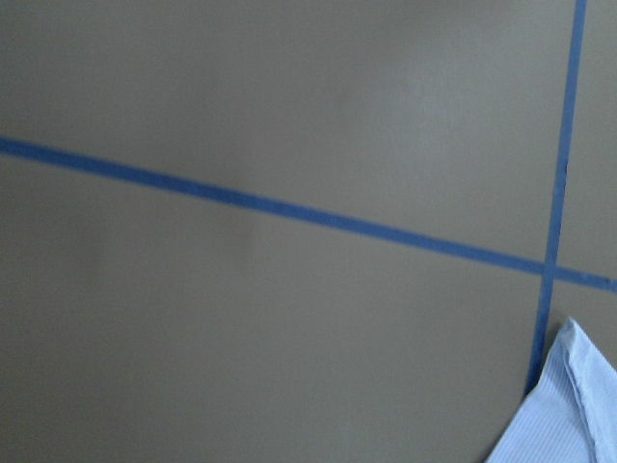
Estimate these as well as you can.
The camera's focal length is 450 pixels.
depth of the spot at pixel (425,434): 0.29 m
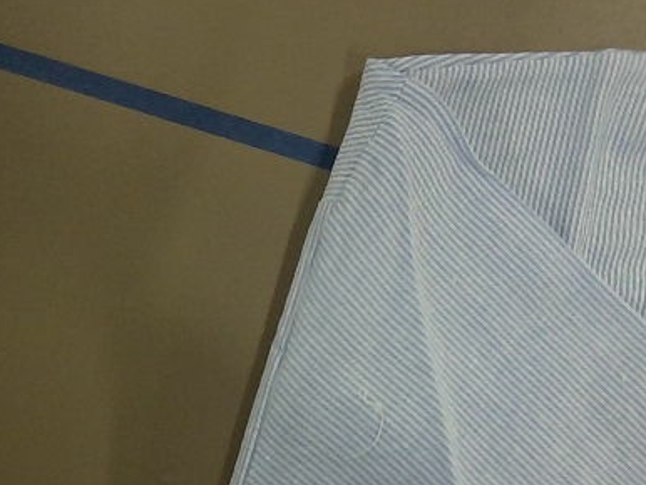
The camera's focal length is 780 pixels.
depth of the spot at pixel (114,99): 0.31 m
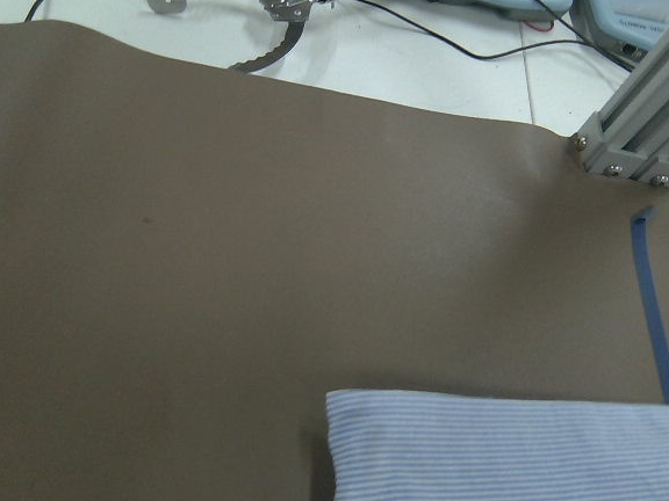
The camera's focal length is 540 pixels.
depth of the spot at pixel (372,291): 0.27 m
